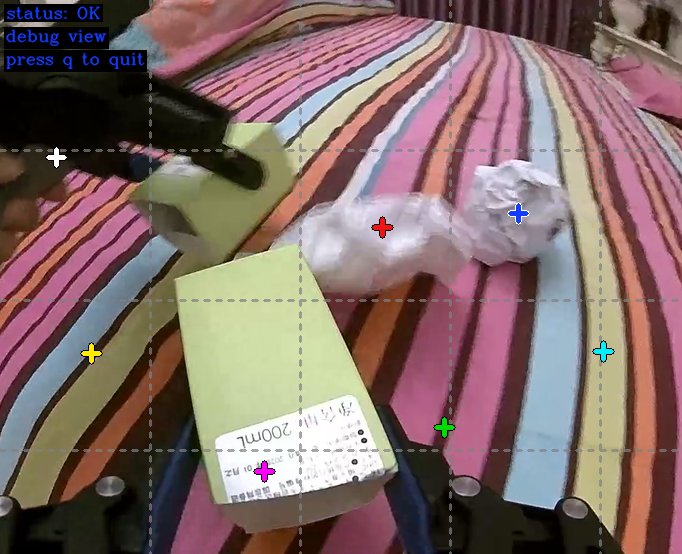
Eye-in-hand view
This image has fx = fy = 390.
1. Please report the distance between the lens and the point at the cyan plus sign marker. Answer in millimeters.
It's 197 millimetres away.
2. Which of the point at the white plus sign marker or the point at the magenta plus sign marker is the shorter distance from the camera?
Closer: the point at the magenta plus sign marker
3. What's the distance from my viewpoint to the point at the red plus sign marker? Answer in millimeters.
The point at the red plus sign marker sits about 170 millimetres away.
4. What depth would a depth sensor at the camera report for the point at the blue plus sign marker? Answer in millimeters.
207 millimetres from the camera.
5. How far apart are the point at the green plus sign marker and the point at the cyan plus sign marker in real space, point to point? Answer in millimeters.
About 120 millimetres.
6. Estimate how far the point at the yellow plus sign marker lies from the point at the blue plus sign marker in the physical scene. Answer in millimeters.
Somewhere around 270 millimetres.
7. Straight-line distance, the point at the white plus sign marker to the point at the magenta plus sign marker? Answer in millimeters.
About 155 millimetres, straight-line.
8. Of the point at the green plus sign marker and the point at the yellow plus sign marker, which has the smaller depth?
The point at the green plus sign marker is closest.
